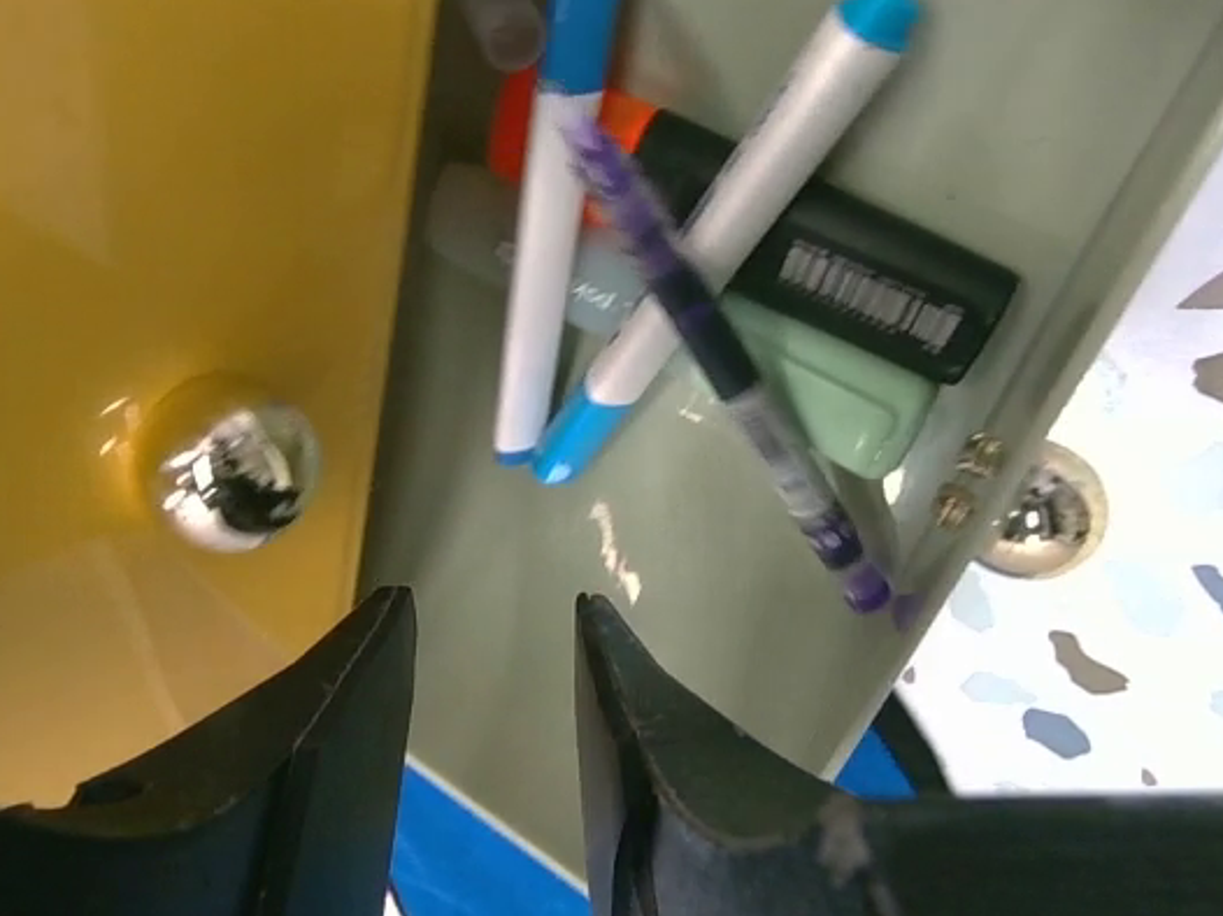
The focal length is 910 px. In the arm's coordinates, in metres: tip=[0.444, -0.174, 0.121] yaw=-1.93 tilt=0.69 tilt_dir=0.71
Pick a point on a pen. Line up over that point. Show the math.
Pen: pixel (684, 298)
Going straight down, the gripper lands at: (711, 422)
Error right in the picture ~ 0.005 m (measured in the arm's xy plane; from this camera angle, the point appears left of the landing spot)
Error up in the picture ~ 0.039 m
Picture right, in the arm's axes = (cos(yaw), sin(yaw)) = (cos(-1.93), sin(-1.93)) = (-0.352, -0.936)
Picture up, in the arm's axes = (-sin(yaw), cos(yaw)) = (0.936, -0.352)
Move = error right * picture right + error up * picture up = 0.005 * (-0.352, -0.936) + 0.039 * (0.936, -0.352) = (0.035, -0.018) m
Target = tip + move = (0.444, -0.174) + (0.035, -0.018) = (0.479, -0.192) m
Length of the move = sqrt(0.035**2 + (-0.018)**2) = 0.039 m
Already lined up (within 0.02 m)? 0.039 >= 0.02, so no
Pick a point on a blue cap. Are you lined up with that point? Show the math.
Blue cap: pixel (882, 10)
Going straight down, the gripper lands at: (711, 422)
Error right in the picture ~ 0.026 m
Error up in the picture ~ 0.087 m
Picture right, in the arm's axes = (cos(yaw), sin(yaw)) = (cos(-1.93), sin(-1.93)) = (-0.352, -0.936)
Picture up, in the arm's axes = (-sin(yaw), cos(yaw)) = (0.936, -0.352)
Move = error right * picture right + error up * picture up = 0.026 * (-0.352, -0.936) + 0.087 * (0.936, -0.352) = (0.072, -0.055) m
Target = tip + move = (0.444, -0.174) + (0.072, -0.055) = (0.516, -0.229) m
Length of the move = sqrt(0.072**2 + (-0.055)**2) = 0.091 m
Lined up (within 0.02 m)? 0.091 >= 0.02, so no
